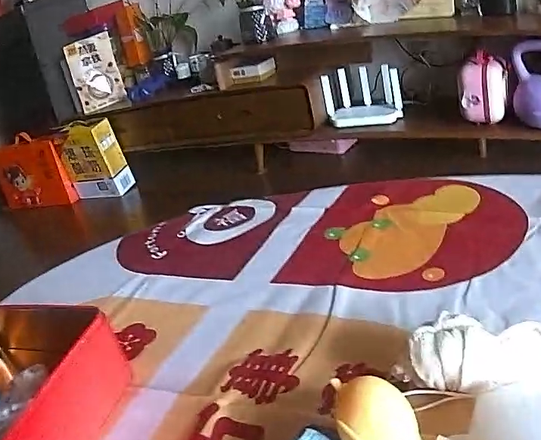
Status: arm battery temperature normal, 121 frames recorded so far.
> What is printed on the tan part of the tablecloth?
Dark red Chinese-style characters
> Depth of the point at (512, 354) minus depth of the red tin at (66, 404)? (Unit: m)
-0.05
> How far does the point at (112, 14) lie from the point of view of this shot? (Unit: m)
2.31
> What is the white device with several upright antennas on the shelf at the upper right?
A Wi-Fi router
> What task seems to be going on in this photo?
It isn't clear; the camera is just looking across a cloth-covered table with some items on it.
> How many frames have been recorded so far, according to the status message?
121 frames
